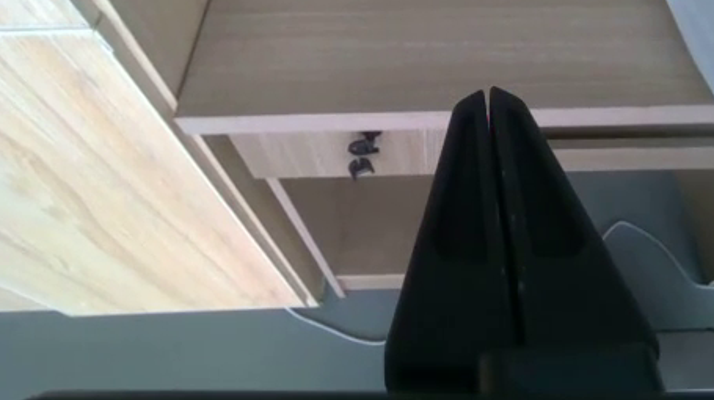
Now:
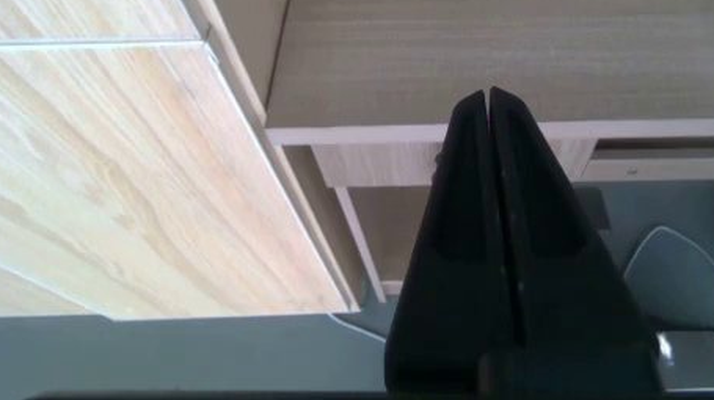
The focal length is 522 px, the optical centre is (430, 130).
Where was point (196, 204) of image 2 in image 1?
[126, 196]
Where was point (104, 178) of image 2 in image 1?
[26, 169]
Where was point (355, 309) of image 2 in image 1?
[312, 304]
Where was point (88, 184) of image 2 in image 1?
[12, 175]
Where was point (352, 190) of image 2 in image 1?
[284, 181]
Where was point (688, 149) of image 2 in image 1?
[609, 141]
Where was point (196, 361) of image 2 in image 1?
[153, 356]
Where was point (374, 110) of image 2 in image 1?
[285, 100]
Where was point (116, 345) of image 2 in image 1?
[73, 341]
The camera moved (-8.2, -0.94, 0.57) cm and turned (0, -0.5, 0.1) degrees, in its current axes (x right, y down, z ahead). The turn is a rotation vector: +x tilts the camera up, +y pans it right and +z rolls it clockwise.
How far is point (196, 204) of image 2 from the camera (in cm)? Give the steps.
In image 1: (126, 196)
Lens distortion: small
With the camera's turn undone = (126, 196) rotated by (0, 0.5, -0.1) degrees = (132, 196)
Parallax in x = 132 - 196 = -64 px
Pixels from centre = 132 - 430 = -298 px
Depth = (focal length · move right - pixels from centre · move ahead) / parallax = (522 · (-8.2) - (-298) · 0.57) / (-64) = (-4280.4 - (-169.86)) / (-64) = -4110.54 / (-64) = 64.2 cm
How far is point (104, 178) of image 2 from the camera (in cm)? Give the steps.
In image 1: (26, 169)
Lens distortion: small
With the camera's turn undone = (26, 169) rotated by (0, 0.5, -0.1) degrees = (33, 169)
Parallax in x = 33 - 104 = -71 px
Pixels from centre = 33 - 430 = -397 px
Depth = (focal length · move right - pixels from centre · move ahead) / parallax = (522 · (-8.2) - (-397) · 0.57) / (-71) = (-4280.4 - (-226.29)) / (-71) = -4054.11 / (-71) = 57.1 cm
